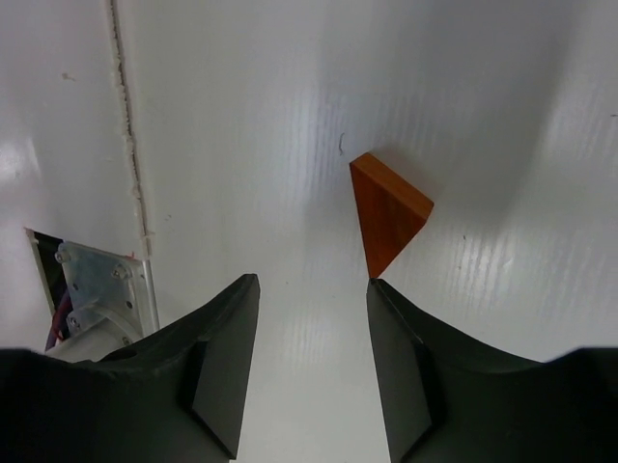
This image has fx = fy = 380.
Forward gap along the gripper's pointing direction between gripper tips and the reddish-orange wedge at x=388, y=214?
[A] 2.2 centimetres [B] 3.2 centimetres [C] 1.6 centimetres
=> [B] 3.2 centimetres
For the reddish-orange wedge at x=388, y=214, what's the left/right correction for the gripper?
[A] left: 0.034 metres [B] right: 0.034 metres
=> [B] right: 0.034 metres
